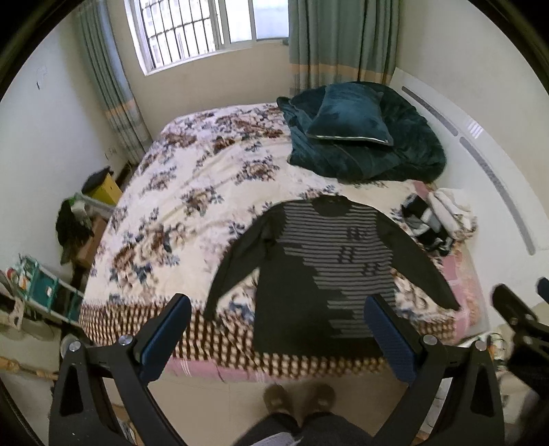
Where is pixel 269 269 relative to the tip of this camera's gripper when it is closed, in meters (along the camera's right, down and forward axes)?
(-0.027, 0.094, 0.574)

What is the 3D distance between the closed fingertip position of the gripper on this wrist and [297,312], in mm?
534

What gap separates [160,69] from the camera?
1.235m

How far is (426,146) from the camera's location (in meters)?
0.808

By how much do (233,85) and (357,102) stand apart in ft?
3.740

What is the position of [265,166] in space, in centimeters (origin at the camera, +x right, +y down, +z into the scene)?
(-6.2, -32.4, 100.7)

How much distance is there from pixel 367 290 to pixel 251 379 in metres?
0.478

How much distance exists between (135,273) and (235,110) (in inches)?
52.34

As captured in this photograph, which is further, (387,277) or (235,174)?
(235,174)

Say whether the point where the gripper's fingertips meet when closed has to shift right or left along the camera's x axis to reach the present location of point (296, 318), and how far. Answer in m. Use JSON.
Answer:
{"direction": "right", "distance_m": 0.057}

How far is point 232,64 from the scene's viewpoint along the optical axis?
130.2cm

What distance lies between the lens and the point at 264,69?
135.9cm

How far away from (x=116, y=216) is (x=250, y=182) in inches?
30.69

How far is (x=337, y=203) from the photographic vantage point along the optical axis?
2.814 feet

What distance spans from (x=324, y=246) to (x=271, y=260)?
0.197 m

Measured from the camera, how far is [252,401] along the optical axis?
0.782 metres

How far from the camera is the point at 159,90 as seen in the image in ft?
4.516

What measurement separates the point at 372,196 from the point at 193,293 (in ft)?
2.773

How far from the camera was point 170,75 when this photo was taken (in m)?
1.283

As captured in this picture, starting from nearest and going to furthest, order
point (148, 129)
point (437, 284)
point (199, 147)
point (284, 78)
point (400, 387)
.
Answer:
point (437, 284), point (400, 387), point (199, 147), point (284, 78), point (148, 129)

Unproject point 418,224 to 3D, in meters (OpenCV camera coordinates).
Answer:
(0.591, -0.027, 0.740)

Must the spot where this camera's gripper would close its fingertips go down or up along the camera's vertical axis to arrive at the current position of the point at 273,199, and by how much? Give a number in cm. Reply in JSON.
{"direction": "up", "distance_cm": 16.9}

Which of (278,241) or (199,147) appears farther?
(199,147)

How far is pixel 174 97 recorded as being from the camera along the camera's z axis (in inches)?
57.79

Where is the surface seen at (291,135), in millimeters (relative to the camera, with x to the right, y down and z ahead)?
(80, -550, 1109)

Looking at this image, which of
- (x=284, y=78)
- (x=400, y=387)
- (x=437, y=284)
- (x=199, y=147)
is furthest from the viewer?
(x=284, y=78)
